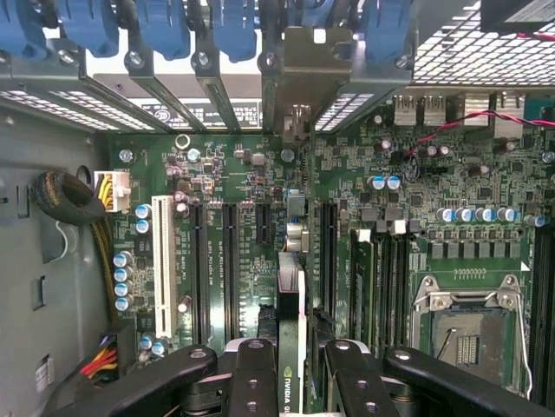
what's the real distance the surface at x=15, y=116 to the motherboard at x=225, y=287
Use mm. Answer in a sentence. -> That's roughly 140 millimeters.
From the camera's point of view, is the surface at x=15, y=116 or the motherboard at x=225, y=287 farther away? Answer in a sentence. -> It's the motherboard at x=225, y=287.
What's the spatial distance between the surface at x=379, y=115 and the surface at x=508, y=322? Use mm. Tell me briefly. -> Straight line: 164 millimeters.
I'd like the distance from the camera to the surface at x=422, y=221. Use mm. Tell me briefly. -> Approximately 221 millimeters.
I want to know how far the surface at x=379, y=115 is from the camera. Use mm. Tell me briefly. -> Maybe 210 millimeters.
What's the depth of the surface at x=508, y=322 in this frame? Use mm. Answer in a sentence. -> The depth is 227 millimeters.
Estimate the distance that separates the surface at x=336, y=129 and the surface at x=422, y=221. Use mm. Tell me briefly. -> Just about 83 millimeters.
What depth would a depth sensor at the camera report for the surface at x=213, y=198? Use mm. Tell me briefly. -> Depth: 215 millimeters.
